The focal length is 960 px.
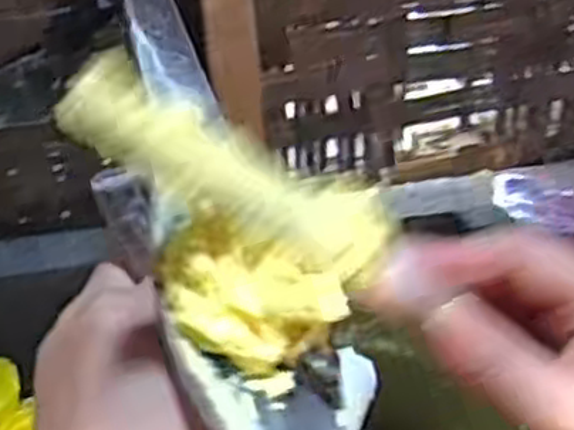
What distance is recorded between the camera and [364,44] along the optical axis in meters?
0.929

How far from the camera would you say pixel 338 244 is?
294 millimetres

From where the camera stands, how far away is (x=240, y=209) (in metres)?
0.277

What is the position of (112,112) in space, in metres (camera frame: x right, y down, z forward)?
(-0.047, -0.028, 0.257)

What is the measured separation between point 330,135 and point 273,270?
71.1 cm

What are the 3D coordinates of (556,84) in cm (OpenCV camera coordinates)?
(28.1, -13.7, 100.3)

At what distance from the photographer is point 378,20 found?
0.916 metres

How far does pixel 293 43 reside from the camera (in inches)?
35.69

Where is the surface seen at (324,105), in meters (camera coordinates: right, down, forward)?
(0.038, -0.111, 0.962)

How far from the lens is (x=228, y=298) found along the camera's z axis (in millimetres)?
282

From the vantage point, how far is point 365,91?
3.147 feet

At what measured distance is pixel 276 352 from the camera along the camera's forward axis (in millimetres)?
288

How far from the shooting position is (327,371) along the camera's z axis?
0.309 meters
